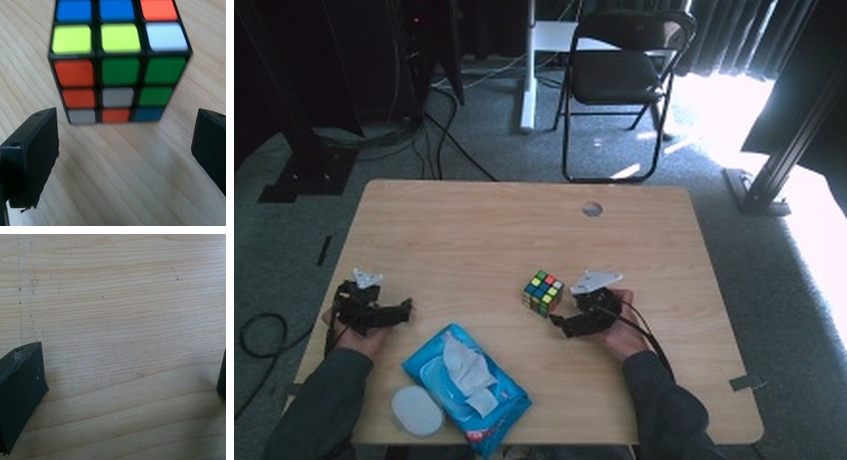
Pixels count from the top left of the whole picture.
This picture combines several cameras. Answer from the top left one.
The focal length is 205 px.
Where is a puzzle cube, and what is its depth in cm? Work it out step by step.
Location: (120, 58)
Opposite edges: (49, 62), (188, 62)
Size in pixels = 188 - 49 = 139 px
True size ≈ 5.4 cm
Distance = focal length * true size / size in pixels = 205 * 5.4 / 139 = 8.0 cm
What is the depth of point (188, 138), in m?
0.120
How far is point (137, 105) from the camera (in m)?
0.106
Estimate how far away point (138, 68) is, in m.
0.082
